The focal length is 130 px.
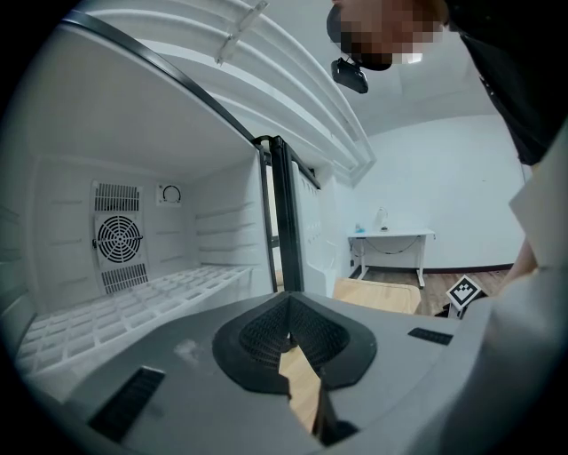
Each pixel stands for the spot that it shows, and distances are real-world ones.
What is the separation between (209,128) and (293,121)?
1.243 m

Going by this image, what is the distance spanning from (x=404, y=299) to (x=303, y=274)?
426 millimetres

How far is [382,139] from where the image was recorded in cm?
183.9

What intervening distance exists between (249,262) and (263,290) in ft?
0.205

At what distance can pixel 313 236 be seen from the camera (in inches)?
17.48

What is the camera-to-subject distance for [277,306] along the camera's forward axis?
0.088 metres

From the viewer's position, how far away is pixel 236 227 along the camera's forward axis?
26.3 centimetres

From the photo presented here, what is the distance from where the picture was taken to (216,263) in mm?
286

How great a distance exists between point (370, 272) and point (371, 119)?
2861 mm

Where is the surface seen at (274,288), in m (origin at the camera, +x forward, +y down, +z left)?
(0.259, 0.126, 0.026)

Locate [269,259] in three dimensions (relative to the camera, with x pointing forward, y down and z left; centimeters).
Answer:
(25.7, 6.3, 3.5)

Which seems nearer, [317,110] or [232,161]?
[232,161]

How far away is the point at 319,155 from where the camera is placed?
4.644 ft

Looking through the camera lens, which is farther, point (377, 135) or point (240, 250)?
point (377, 135)

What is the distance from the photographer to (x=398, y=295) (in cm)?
38.7

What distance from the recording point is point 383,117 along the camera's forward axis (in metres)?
1.713

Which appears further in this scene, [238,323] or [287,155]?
[287,155]

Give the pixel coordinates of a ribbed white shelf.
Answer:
(133, 299)
